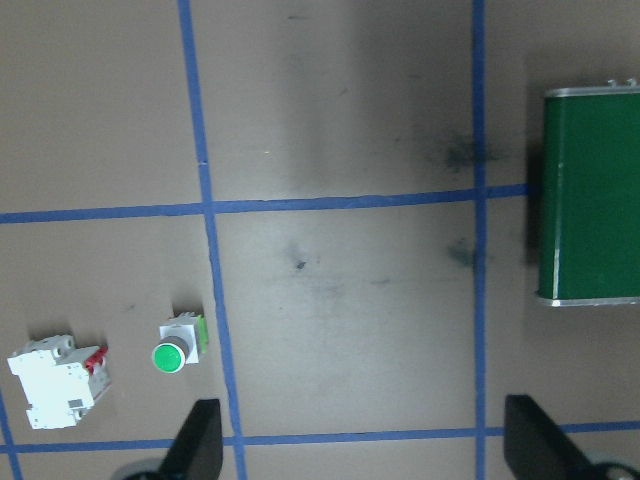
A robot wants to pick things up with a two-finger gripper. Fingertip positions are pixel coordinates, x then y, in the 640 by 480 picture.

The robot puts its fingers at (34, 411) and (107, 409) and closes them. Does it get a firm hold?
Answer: Yes

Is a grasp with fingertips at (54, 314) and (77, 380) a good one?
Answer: No

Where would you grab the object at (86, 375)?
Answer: [[21, 334], [112, 366]]

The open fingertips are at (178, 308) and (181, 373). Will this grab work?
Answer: Yes

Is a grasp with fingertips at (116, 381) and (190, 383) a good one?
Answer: No

